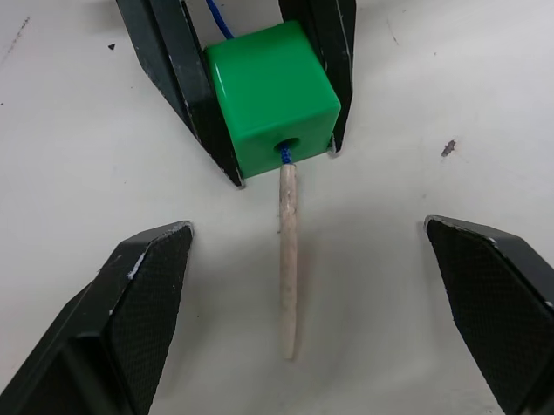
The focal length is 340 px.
So how far away from us is the surface at (x=224, y=400) in this picture? No need to be exact. Reply in plain English. The estimated depth of the surface at (x=224, y=400) from the camera is 4 in.
How far away does the surface at (x=453, y=385) sit from the point where this was shot? No need to be exact. Reply in plain English. The distance from the camera to the surface at (x=453, y=385) is 4 in.
How far is the surface at (x=460, y=66) from where the picture was taken? No need to be exact. Reply in plain English. The depth of the surface at (x=460, y=66) is 5 in.
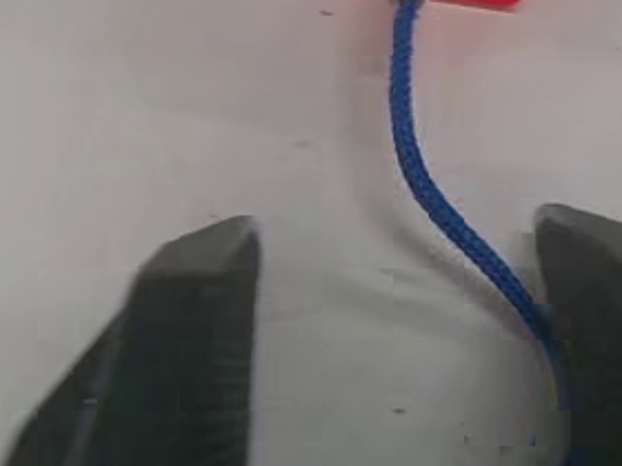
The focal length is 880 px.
So how far away from us is the surface at (x=76, y=258) in this picture? No need to be exact. Reply in plain English. The estimated depth of the surface at (x=76, y=258) from the camera is 4 in.
How far away does the surface at (x=92, y=331) sit from the point where this was shot? No need to be exact. Reply in plain English. The distance from the camera to the surface at (x=92, y=331) is 4 in.
How far is the surface at (x=147, y=127) from where the picture was taken? No need to be exact. Reply in plain English. The depth of the surface at (x=147, y=127) is 4 in.
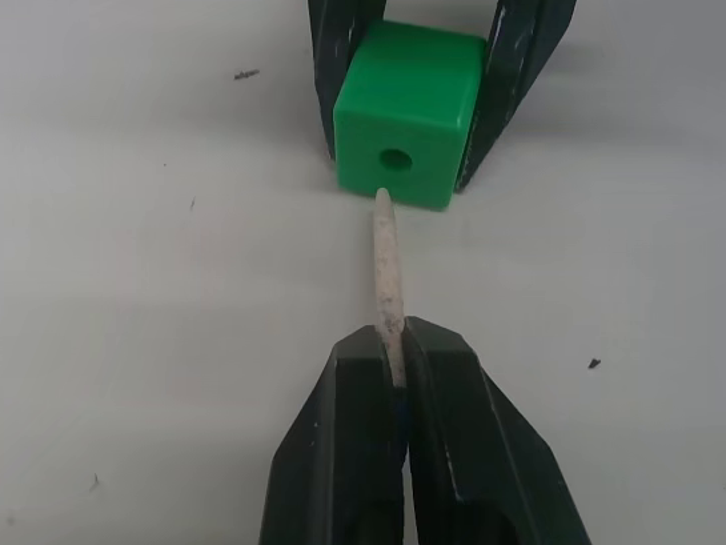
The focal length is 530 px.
So how far away from us is the surface at (x=514, y=245) in this picture? No need to be exact. Reply in plain English. The estimated depth of the surface at (x=514, y=245) from the camera is 5 in.
How far away does the surface at (x=389, y=37) sit from the point where this was shot? No need to be exact. Reply in plain English. The distance from the camera to the surface at (x=389, y=37) is 5 in.
How far is the surface at (x=380, y=296) from where the picture was taken? No need to be exact. Reply in plain English. The depth of the surface at (x=380, y=296) is 4 in.
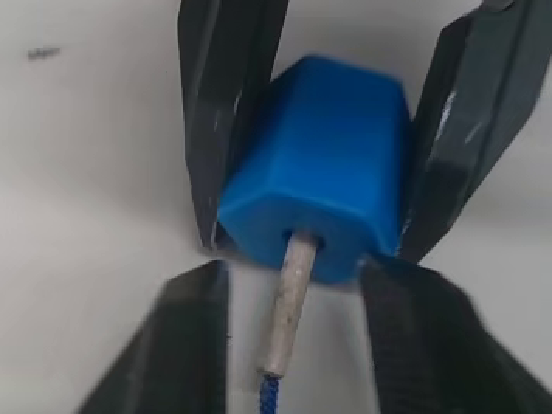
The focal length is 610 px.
So how far away from us is the blue block near (x=318, y=166) in this picture? No need to be exact. Reply in plain English. The estimated depth of the blue block near (x=318, y=166) from the camera is 4 in.
How far away does the surface at (x=414, y=188) sit from the point where this was shot? No need to be exact. Reply in plain English. The distance from the camera to the surface at (x=414, y=188) is 4 in.
How far is the surface at (x=106, y=399) from where the picture was taken? No need to be exact. Reply in plain English. The depth of the surface at (x=106, y=399) is 3 in.
